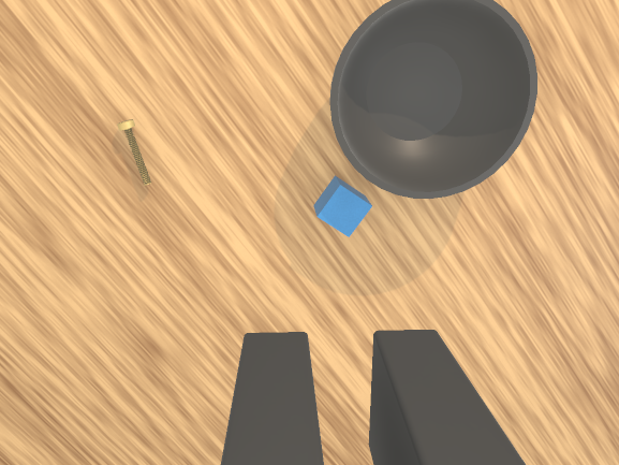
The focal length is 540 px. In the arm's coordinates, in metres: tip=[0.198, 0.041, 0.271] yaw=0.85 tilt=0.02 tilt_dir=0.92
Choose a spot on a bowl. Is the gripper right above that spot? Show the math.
Bowl: at (433, 92)
Where the gripper would land: (288, 163)
Offset right in the picture ≈ 0.066 m
Offset up in the picture ≈ 0.033 m
Picture right, in the arm's axes = (cos(yaw), sin(yaw)) = (cos(0.85), sin(0.85)) = (0.660, 0.751)
Picture up, in the arm's axes = (-sin(yaw), cos(yaw)) = (-0.751, 0.660)
Move = offset right × picture right + offset up × picture up = 0.066 × (0.660, 0.751) + 0.033 × (-0.751, 0.660) = (0.019, 0.071) m
New position = tip + move = (0.198, 0.041) + (0.019, 0.071) = (0.217, 0.112) m
Distance to move = √(0.019² + 0.071²) = 0.073 m
Lined up (within 0.02 m)? 0.073 ≥ 0.02, so no
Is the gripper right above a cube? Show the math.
Cube: at (342, 206)
Where the gripper would land: (288, 163)
Offset right in the picture ≈ 0.024 m
Offset up in the picture ≈ -0.016 m
Picture right, in the arm's axes = (cos(yaw), sin(yaw)) = (cos(0.85), sin(0.85)) = (0.660, 0.751)
Picture up, in the arm's axes = (-sin(yaw), cos(yaw)) = (-0.751, 0.660)
Move = offset right × picture right + offset up × picture up = 0.024 × (0.660, 0.751) + (-0.016) × (-0.751, 0.660) = (0.028, 0.007) m
New position = tip + move = (0.198, 0.041) + (0.028, 0.007) = (0.226, 0.048) m
Distance to move = √(0.028² + 0.007²) = 0.029 m
Lined up (within 0.02 m)? 0.029 ≥ 0.02, so no
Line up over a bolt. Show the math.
Bolt: at (135, 149)
Where the gripper would land: (288, 163)
Offset right in the picture ≈ -0.070 m
Offset up in the picture ≈ 0.009 m
Picture right, in the arm's axes = (cos(yaw), sin(yaw)) = (cos(0.85), sin(0.85)) = (0.660, 0.751)
Picture up, in the arm's axes = (-sin(yaw), cos(yaw)) = (-0.751, 0.660)
Move = offset right × picture right + offset up × picture up = -0.070 × (0.660, 0.751) + 0.009 × (-0.751, 0.660) = (-0.053, -0.047) m
New position = tip + move = (0.198, 0.041) + (-0.053, -0.047) = (0.145, -0.006) m
Distance to move = √((-0.053)² + (-0.047)²) = 0.071 m
Lined up to begin with (within 0.02 m)? 0.071 ≥ 0.02, so no
